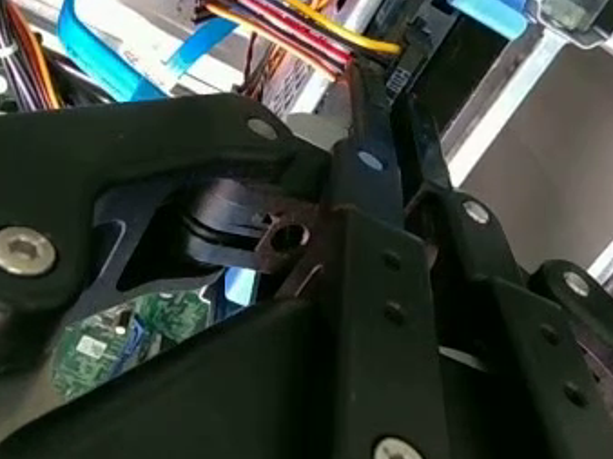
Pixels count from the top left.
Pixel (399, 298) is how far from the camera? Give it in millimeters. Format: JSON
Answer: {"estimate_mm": 90}
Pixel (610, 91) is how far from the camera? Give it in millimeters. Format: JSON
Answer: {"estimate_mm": 221}
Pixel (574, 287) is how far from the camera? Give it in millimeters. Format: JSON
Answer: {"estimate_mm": 120}
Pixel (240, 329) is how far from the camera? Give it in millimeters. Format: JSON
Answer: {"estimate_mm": 87}
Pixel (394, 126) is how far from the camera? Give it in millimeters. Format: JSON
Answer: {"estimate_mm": 151}
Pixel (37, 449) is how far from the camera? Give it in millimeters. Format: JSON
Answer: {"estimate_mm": 64}
